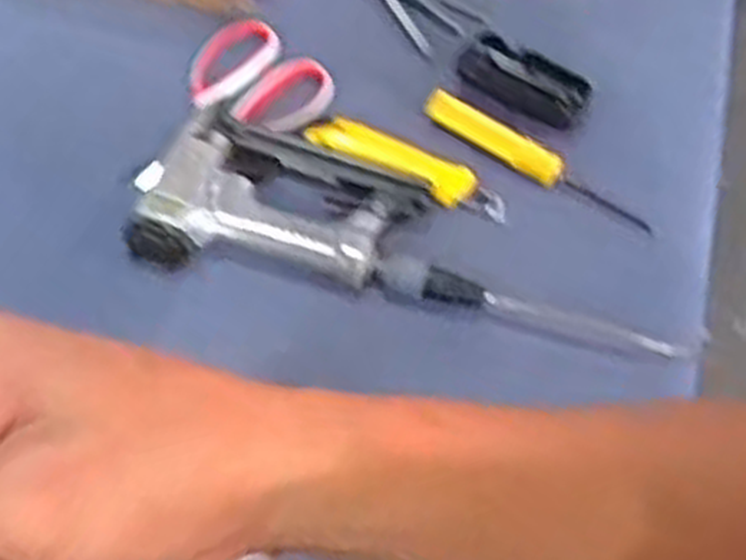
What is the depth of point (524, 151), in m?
0.84
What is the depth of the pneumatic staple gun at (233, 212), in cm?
78.7
